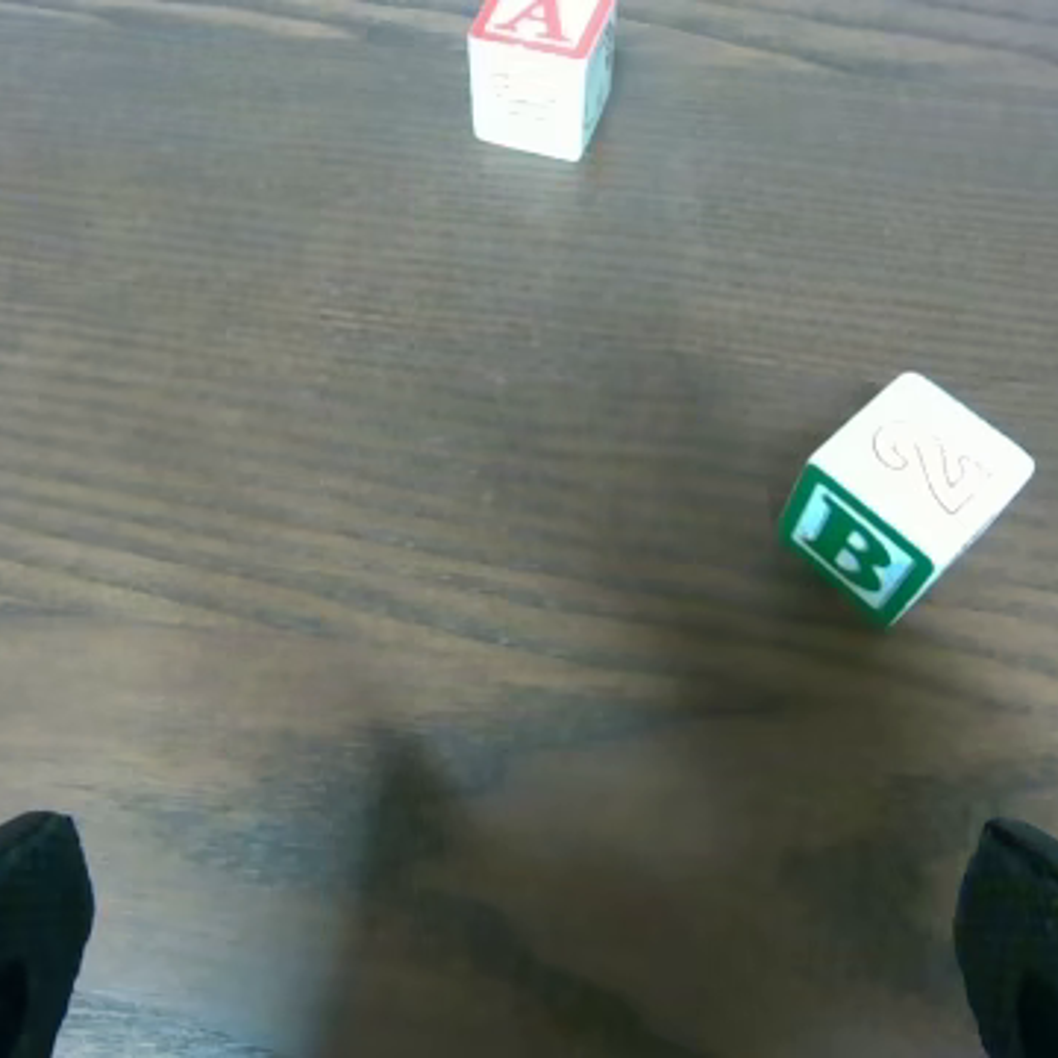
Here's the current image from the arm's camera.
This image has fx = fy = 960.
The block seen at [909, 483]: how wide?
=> ~41 millimetres
